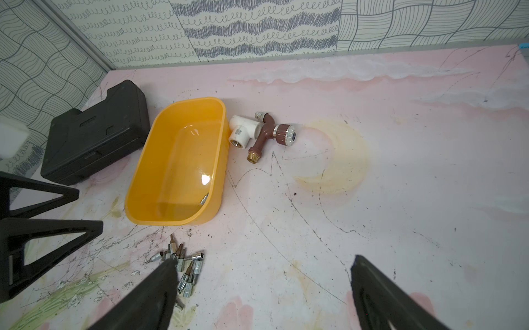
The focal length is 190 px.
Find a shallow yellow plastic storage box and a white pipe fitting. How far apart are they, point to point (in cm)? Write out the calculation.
Shallow yellow plastic storage box: pixel (180, 170), depth ≈ 40.2 cm
White pipe fitting: pixel (245, 127), depth ≈ 37.4 cm
Difference across the image ≈ 16.4 cm
Depth difference = 40.2 - 37.4 = 2.8 cm
Total distance = √(difference across the image² + depth difference²) = √(16.4² + 2.8²) = 16.6 cm
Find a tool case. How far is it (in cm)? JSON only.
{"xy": [92, 136], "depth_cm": 41.7}
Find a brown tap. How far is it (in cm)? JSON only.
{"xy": [281, 132], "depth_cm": 34.7}
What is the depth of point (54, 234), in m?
0.179
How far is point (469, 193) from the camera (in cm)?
27.2
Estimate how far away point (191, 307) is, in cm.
28.4
